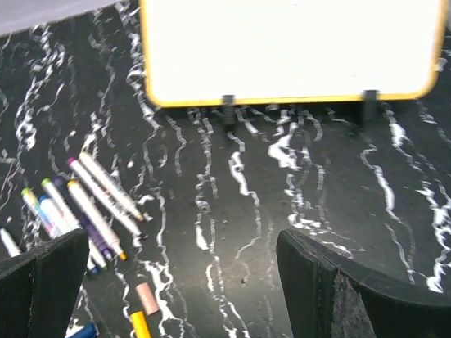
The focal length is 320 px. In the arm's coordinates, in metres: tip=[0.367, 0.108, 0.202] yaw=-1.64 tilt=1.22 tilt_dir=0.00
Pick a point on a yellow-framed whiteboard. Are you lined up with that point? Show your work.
Yellow-framed whiteboard: at (289, 49)
Where the gripper would land if lowered vertically: (218, 277)
Gap right in the image ≈ 0.084 m
Gap up in the image ≈ 0.220 m
Image right, in the arm's axes = (cos(yaw), sin(yaw)) = (cos(-1.64), sin(-1.64)) = (-0.069, -0.998)
Image up, in the arm's axes = (-sin(yaw), cos(yaw)) = (0.998, -0.069)
Move = gap right × image right + gap up × image up = 0.084 × (-0.069, -0.998) + 0.220 × (0.998, -0.069) = (0.214, -0.099) m
Target = tip + move = (0.367, 0.108) + (0.214, -0.099) = (0.581, 0.009) m
Length of the move = √(0.214² + (-0.099)²) = 0.236 m
Lined up (within 0.02 m)? 0.236 ≥ 0.02, so no
